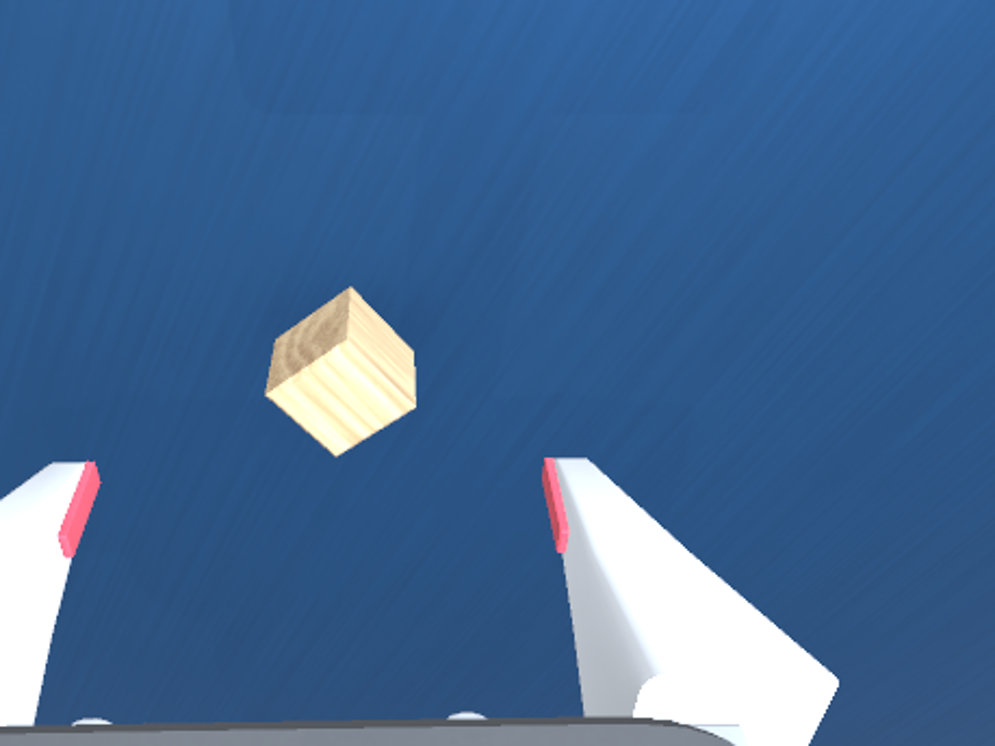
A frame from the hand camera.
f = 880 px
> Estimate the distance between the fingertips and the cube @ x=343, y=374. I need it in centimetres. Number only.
1.6
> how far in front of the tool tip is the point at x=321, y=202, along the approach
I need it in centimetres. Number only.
3.0
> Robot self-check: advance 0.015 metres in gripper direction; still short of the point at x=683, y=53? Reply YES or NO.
YES
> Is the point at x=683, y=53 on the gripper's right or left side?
right
